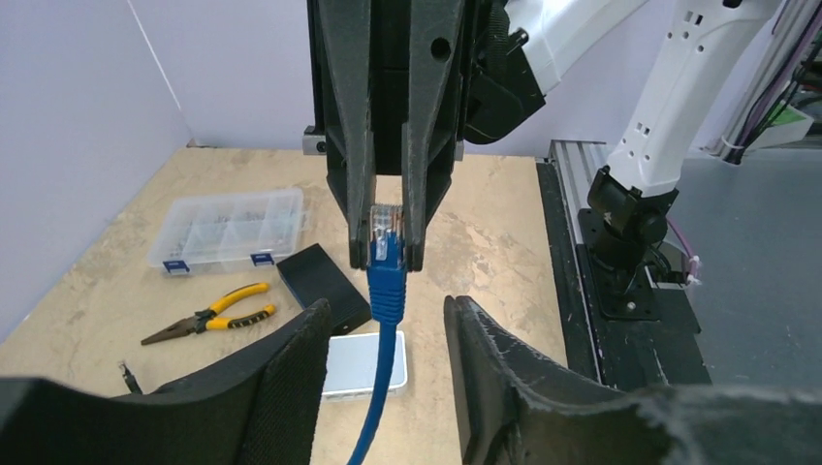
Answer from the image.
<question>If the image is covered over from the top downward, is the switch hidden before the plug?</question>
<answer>no</answer>
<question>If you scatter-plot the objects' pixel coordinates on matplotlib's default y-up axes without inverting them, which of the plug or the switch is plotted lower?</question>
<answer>the plug</answer>
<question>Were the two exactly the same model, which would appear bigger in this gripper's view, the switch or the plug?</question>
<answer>the plug</answer>
